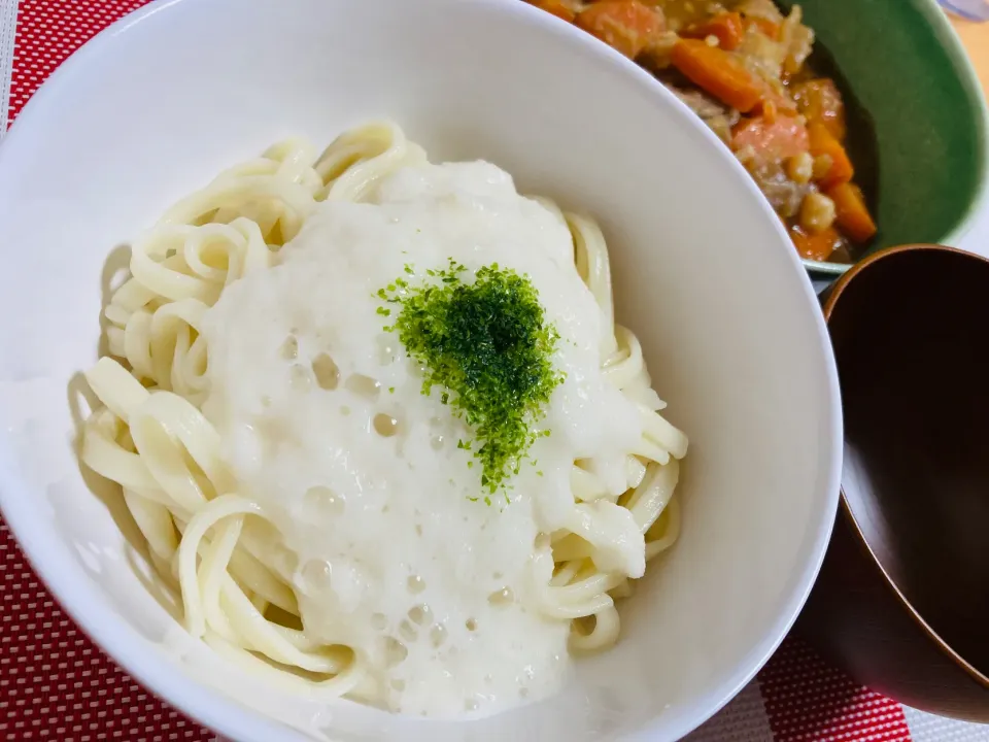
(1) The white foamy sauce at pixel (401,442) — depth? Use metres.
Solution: 0.290 m
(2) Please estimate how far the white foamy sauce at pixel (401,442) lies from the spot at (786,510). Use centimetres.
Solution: 9.0 cm
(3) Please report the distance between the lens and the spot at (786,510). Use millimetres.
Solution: 294 mm
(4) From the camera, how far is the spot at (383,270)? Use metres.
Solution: 0.298 m
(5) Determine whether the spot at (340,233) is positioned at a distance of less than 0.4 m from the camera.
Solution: Yes
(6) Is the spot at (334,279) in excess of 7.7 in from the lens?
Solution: Yes
